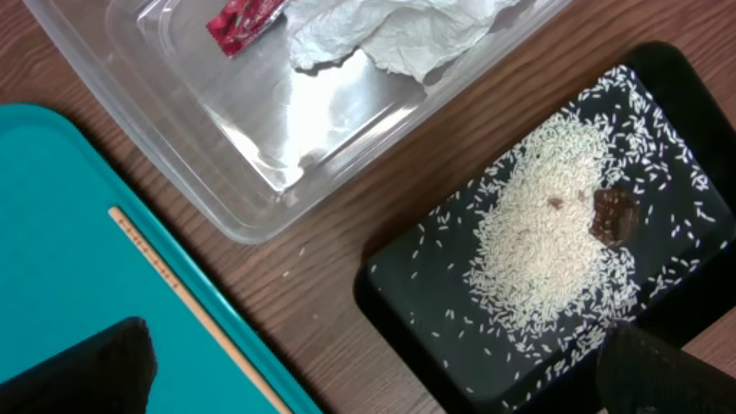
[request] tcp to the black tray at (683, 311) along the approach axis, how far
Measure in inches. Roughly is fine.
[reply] 8 in
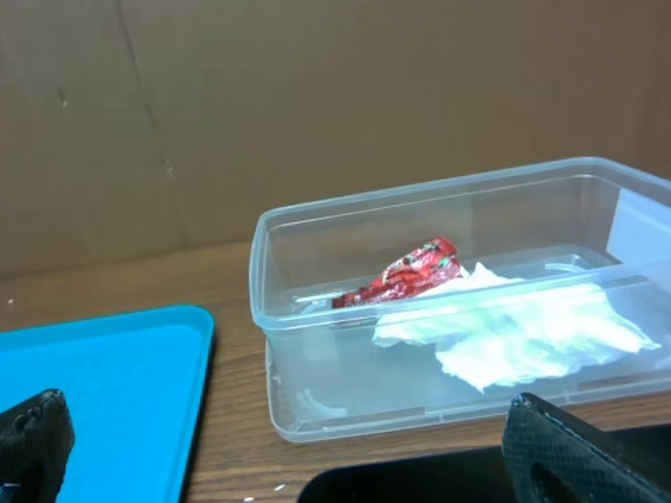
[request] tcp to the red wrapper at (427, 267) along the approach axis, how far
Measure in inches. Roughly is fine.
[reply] 12 in
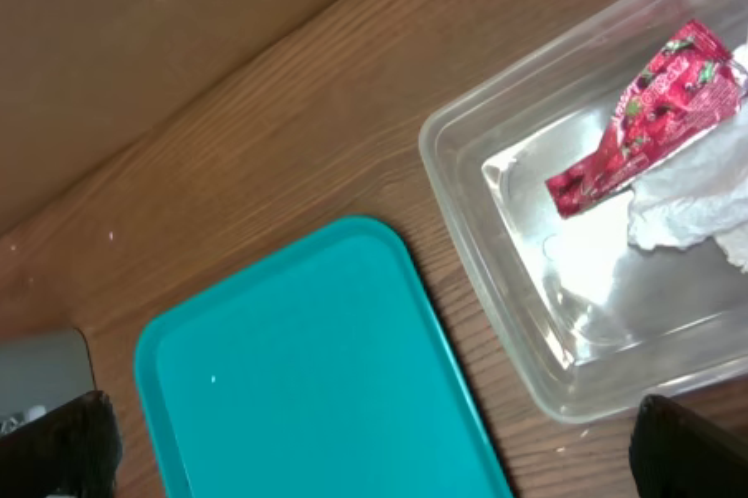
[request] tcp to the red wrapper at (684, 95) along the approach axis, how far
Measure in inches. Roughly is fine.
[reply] 10 in
